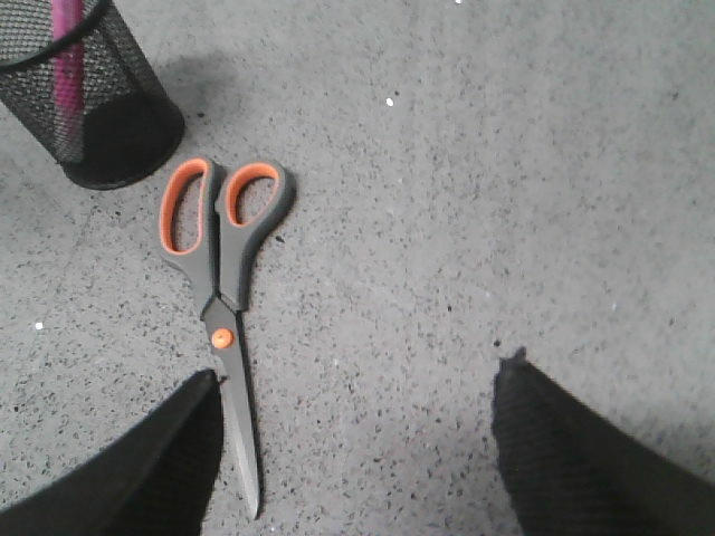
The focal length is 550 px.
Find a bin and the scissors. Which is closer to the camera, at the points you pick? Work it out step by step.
Bin: pixel (113, 124), depth ≈ 31.9 cm
Scissors: pixel (218, 280), depth ≈ 28.2 cm
Depths: 28.2 < 31.9
Answer: scissors
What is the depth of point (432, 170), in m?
0.306
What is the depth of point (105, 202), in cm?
33.6
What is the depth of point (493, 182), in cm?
29.4
